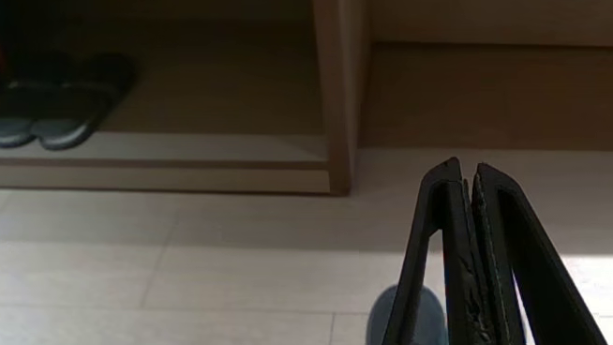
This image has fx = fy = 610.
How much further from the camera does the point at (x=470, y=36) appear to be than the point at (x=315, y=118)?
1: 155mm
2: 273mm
2
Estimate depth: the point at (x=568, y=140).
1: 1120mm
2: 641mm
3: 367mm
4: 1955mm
1
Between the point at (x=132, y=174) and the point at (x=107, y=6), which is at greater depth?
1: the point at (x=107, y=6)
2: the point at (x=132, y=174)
1
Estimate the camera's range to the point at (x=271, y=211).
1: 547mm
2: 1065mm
2
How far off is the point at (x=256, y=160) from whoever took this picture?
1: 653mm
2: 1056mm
2
